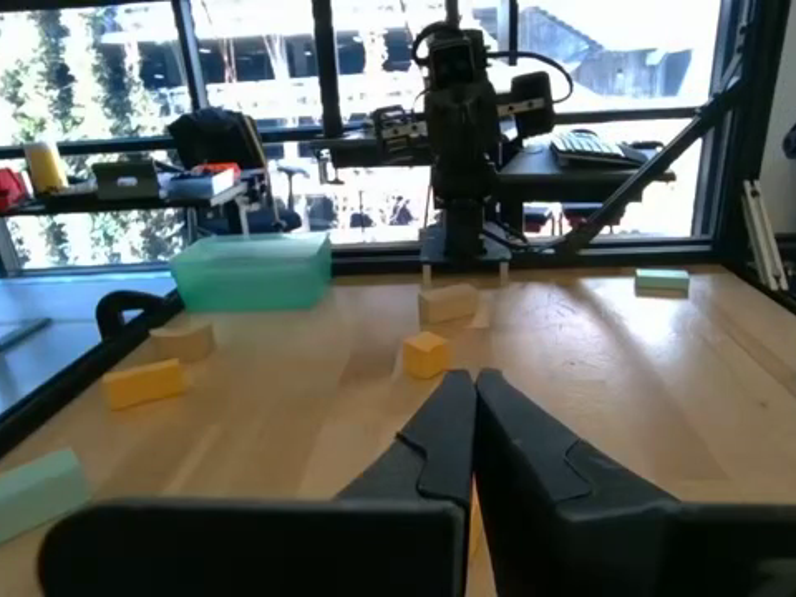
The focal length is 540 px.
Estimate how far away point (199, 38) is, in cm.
295.8
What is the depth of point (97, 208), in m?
2.11
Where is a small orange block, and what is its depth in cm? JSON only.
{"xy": [141, 383], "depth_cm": 47.2}
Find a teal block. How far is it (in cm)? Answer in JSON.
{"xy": [15, 499], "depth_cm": 33.1}
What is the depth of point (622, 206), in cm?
72.0
